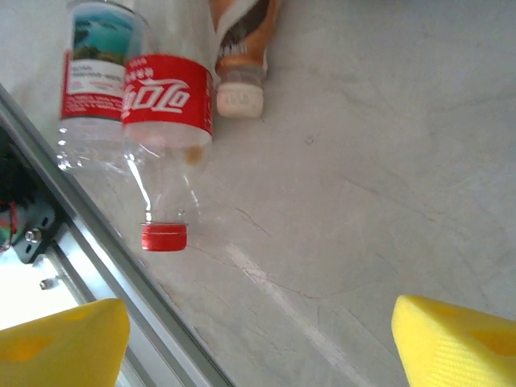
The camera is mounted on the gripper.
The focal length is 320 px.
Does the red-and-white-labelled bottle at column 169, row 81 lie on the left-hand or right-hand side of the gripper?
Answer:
Left.
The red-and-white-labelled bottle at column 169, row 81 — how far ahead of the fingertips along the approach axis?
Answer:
142 mm.
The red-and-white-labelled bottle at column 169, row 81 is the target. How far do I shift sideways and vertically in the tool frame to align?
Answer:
Left by 55 mm / up by 49 mm.
